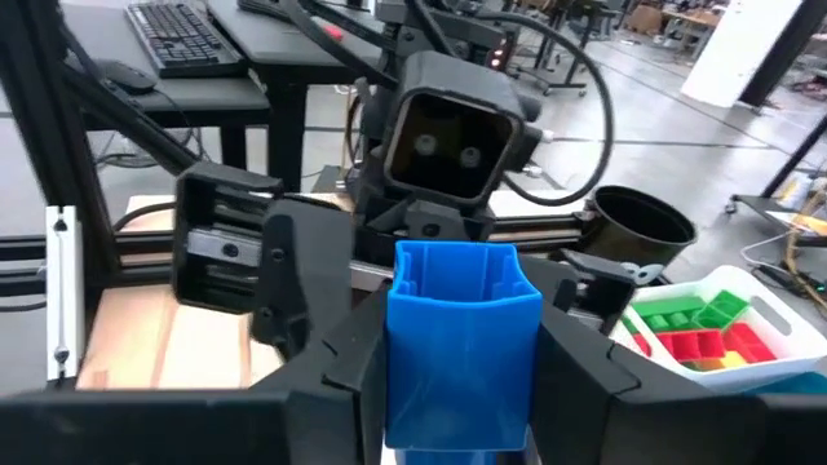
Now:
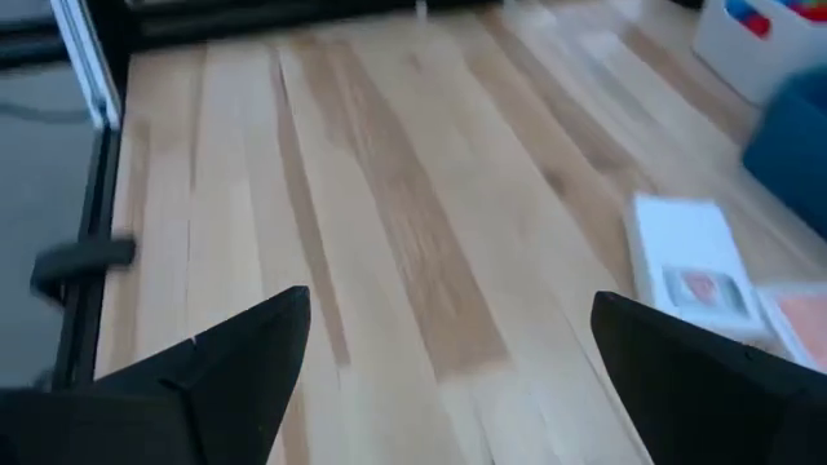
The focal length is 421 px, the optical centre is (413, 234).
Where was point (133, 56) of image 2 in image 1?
[105, 290]
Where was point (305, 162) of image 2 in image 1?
hidden
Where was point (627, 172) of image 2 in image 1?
out of view
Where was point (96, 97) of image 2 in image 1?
[59, 347]
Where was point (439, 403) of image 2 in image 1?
out of view
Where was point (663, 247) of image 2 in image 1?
out of view
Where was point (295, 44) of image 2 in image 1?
hidden
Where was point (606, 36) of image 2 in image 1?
hidden
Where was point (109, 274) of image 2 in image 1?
out of view
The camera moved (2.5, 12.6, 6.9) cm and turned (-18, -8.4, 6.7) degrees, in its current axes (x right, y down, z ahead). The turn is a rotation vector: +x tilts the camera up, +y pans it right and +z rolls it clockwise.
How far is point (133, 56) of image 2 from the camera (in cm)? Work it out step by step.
In image 1: (105, 290)
Lens distortion: small
With the camera's turn undone = (105, 290) rotated by (18, 8.4, -6.7) degrees = (192, 187)
Parallax in y = 187 - 56 = 131 px
Pixels from centre = 187 - 234 = -47 px
Depth = (focal length * move down - pixels from centre * move ahead) / parallax = (421 * 12.6 - (-47) * 6.9) / 131 = (5304.6 - (-324.3)) / 131 = 5628.9 / 131 = 43.0 cm
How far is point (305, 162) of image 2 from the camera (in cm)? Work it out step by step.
In image 1: hidden, so can't triangulate
Depth by eye ~ 33.9 cm
